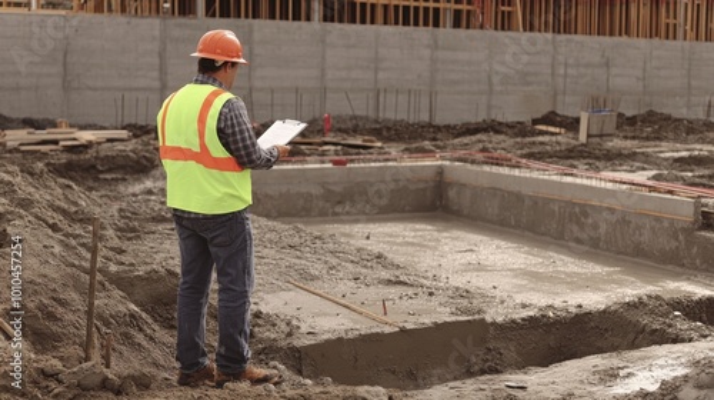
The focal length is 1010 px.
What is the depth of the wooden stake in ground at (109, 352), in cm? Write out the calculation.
Edges: (109, 331), (107, 368)
True size ≈ 20.1 cm
Size in the image = √((109 - 107)² + (368 - 331)²) = 37 px
Depth = focal length · true size / size in the image = 1010 · 20.1 / 37 = 548.7 cm
